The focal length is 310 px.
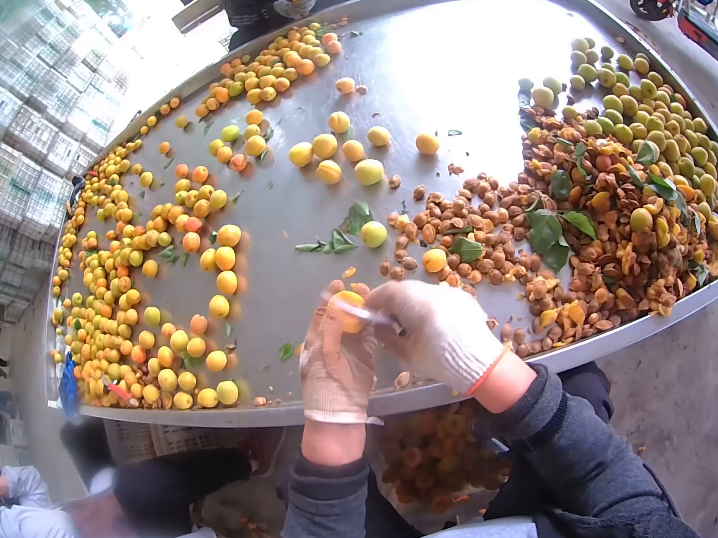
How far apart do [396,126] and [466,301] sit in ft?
1.291

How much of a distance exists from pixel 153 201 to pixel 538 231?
0.911m

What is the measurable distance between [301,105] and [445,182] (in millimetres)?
384

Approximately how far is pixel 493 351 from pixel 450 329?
5.0cm

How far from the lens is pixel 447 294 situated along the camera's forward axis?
0.271 meters

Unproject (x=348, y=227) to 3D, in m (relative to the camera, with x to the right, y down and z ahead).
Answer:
(-0.016, -0.065, 0.489)

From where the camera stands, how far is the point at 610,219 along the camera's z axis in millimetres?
347

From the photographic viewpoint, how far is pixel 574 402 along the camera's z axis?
0.770 feet

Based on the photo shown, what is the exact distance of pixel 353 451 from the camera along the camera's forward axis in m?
0.268

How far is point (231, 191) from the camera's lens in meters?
0.597

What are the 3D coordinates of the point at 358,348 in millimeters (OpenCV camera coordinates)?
(0, 83, 317)

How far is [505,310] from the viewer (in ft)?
1.249

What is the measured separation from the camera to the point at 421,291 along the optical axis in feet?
0.866

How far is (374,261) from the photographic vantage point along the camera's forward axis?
47.4 cm

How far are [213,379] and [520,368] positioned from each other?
47.2cm

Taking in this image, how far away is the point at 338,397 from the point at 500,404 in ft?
0.477

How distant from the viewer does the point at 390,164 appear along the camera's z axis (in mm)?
508

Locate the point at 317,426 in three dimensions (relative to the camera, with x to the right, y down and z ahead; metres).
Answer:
(-0.038, 0.145, 0.257)
